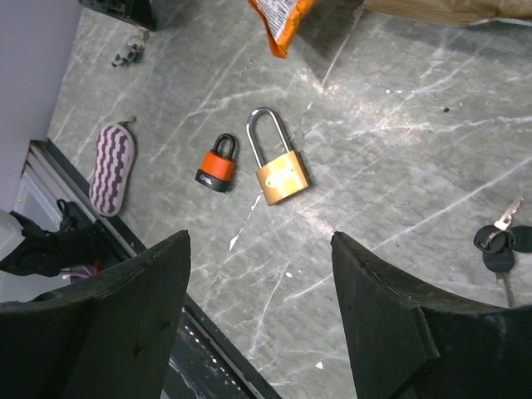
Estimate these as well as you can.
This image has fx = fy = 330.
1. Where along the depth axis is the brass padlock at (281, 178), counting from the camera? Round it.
37 cm
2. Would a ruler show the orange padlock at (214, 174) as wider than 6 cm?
No
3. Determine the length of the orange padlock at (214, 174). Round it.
7 cm
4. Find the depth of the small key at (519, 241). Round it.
27 cm
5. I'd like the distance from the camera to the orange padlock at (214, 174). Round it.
41 cm
